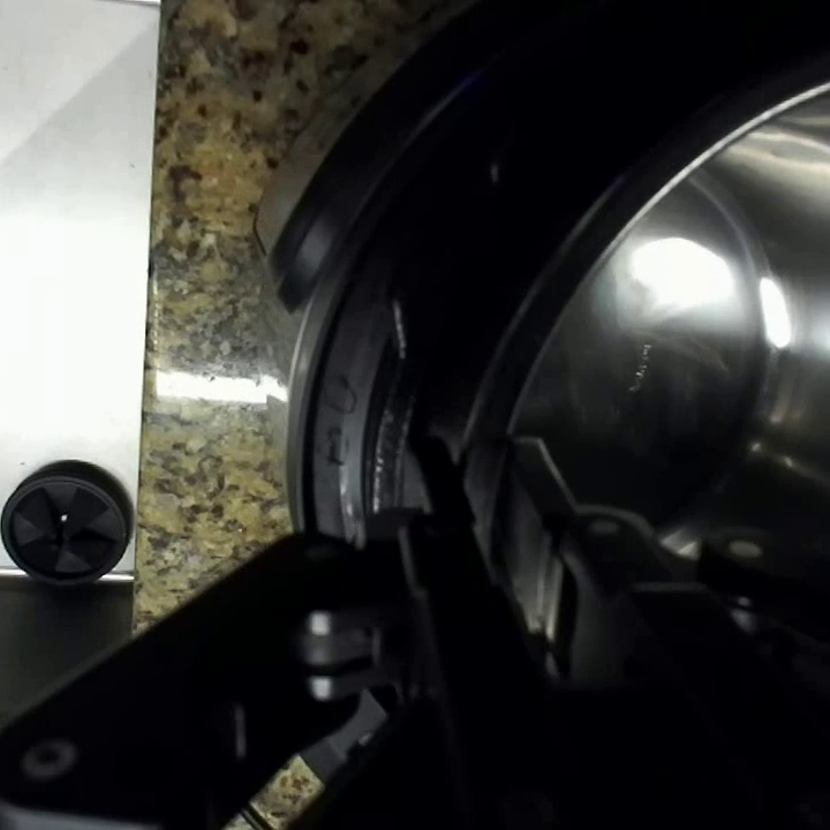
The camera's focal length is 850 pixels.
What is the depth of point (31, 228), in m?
0.515
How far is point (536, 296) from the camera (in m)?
0.166
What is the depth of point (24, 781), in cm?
8.1
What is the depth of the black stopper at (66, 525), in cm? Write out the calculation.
Real size ≈ 8.3 cm
Opposite edges: (66, 461), (66, 583)
Size in the image = 583 − 461 = 122 px
Distance from the camera = focal length × real size / size in the image = 850 × 8.3 / 122 = 57.8 cm
